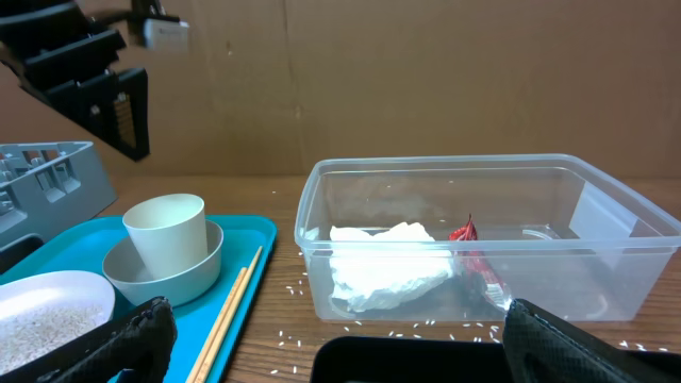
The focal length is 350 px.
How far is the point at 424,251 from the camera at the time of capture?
27.2 centimetres

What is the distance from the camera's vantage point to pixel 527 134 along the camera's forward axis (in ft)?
1.84

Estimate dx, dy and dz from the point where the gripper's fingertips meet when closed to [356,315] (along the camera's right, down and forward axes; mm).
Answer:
(19, 83, 228)

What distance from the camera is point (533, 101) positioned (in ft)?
1.76

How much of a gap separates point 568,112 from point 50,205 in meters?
0.78

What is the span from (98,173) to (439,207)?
0.54m

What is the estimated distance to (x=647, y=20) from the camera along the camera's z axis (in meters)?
0.47

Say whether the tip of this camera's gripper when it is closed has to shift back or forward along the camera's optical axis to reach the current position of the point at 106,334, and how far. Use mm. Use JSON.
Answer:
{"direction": "back", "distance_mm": 25}

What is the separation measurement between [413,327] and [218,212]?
0.35 metres

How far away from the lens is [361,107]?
57.7 centimetres

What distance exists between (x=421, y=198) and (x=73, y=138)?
27.43 inches

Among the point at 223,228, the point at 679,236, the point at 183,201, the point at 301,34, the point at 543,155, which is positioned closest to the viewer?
the point at 679,236

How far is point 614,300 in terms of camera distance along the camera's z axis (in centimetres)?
29.7

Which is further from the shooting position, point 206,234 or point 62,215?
point 62,215

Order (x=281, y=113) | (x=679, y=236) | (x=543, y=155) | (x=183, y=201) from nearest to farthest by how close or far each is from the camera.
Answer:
(x=679, y=236) < (x=183, y=201) < (x=543, y=155) < (x=281, y=113)

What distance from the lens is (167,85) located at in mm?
604

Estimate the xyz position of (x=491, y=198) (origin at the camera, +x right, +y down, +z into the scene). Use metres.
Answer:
(0.196, 0.011, 0.439)

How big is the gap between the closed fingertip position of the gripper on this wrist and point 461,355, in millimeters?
186

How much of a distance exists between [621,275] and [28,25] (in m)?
0.48

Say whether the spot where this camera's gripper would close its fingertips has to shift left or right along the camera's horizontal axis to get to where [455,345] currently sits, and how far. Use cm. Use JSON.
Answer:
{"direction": "right", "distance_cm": 8.1}

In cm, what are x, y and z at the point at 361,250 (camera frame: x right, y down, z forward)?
(1.9, 4.8, 27.8)

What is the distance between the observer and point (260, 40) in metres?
0.55

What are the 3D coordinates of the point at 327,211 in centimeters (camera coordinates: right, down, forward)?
(-1.3, 2.6, 43.6)

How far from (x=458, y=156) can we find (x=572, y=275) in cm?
18.7

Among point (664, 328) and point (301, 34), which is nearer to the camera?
point (664, 328)

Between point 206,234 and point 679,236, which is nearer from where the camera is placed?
point 679,236

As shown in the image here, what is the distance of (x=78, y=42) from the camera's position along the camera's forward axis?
246 mm
